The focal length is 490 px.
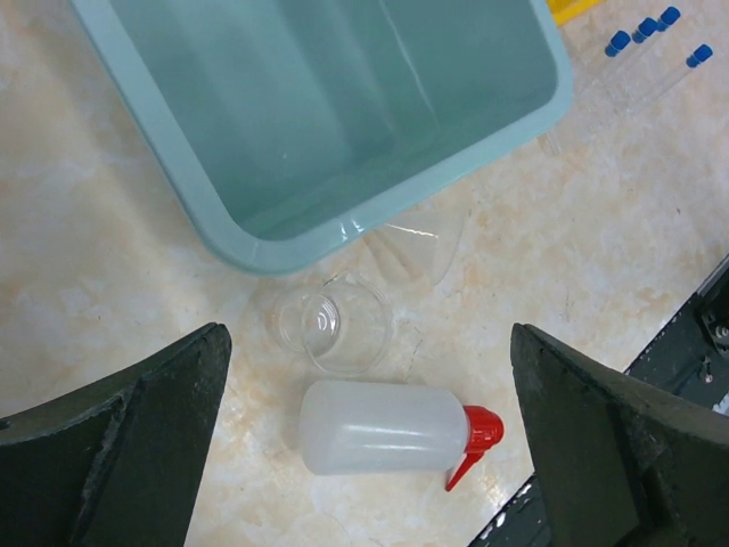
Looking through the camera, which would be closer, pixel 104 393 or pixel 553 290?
pixel 104 393

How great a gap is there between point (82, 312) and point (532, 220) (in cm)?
35.5

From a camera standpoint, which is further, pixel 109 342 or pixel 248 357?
pixel 248 357

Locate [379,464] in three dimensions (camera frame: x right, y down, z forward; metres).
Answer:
(0.010, 0.120, 0.310)

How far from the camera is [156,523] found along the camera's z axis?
10.0 cm

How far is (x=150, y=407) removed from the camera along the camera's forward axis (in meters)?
0.097

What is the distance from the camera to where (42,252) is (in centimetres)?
28.1

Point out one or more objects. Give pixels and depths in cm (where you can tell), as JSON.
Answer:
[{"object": "clear beaker", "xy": [338, 326]}, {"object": "white squeeze bottle", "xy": [379, 427], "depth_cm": 30.9}]

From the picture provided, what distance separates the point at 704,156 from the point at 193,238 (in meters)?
0.558

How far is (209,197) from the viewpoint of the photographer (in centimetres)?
18.0

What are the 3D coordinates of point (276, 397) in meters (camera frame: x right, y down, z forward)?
(-0.060, 0.084, 0.333)

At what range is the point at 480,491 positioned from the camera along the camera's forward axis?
398 millimetres

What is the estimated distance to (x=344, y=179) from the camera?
35.5 centimetres

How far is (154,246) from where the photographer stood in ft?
1.003

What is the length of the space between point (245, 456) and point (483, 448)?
0.550ft

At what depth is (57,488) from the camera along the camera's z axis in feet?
0.226

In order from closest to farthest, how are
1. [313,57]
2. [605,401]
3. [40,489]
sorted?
[40,489] → [605,401] → [313,57]

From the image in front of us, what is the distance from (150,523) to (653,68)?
23.58 inches
